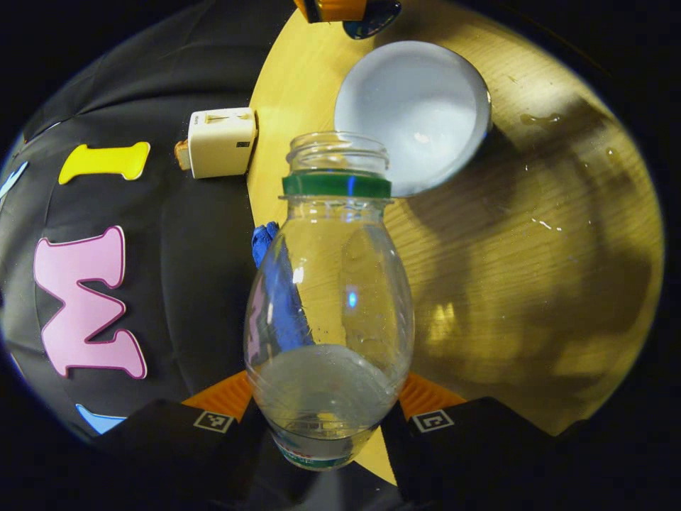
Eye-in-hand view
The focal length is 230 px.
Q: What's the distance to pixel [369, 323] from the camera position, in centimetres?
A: 6.9
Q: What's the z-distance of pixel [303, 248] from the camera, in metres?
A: 0.070
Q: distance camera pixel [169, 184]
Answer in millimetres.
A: 397
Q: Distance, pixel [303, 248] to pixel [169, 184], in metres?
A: 0.540
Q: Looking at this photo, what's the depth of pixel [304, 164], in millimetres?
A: 72
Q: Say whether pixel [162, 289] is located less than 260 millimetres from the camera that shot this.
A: no
